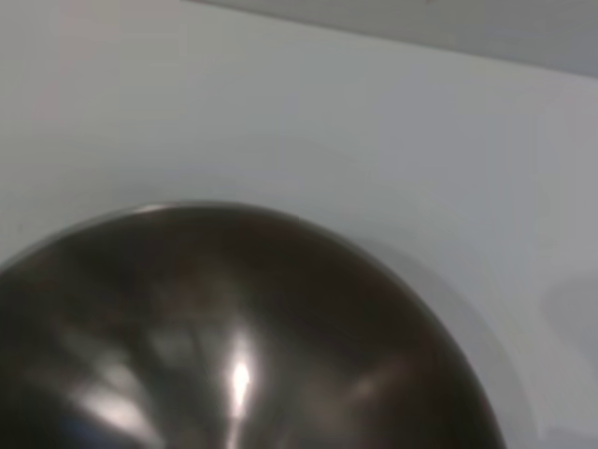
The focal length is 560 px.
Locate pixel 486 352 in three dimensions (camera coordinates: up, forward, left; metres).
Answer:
(-0.069, 0.310, -0.098)

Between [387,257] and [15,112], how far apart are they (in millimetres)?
257

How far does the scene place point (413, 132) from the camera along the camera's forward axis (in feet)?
1.223

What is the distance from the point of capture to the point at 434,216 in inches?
13.56

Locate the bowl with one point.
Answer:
(234, 355)

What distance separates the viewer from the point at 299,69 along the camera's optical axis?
395 mm

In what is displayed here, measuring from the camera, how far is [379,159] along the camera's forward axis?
14.25 inches

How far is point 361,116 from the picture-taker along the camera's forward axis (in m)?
0.378

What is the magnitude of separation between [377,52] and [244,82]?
0.098 metres

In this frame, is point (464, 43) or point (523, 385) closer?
point (523, 385)

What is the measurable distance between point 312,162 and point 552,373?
0.601 ft

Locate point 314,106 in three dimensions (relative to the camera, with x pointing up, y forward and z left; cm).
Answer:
(8.0, 38.1, -0.6)

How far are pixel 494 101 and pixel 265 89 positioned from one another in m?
0.155

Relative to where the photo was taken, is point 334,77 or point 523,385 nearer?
point 523,385

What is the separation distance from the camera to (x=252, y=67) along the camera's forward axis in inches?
15.54

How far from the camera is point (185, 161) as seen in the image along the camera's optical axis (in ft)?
1.169

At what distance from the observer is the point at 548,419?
0.970 ft
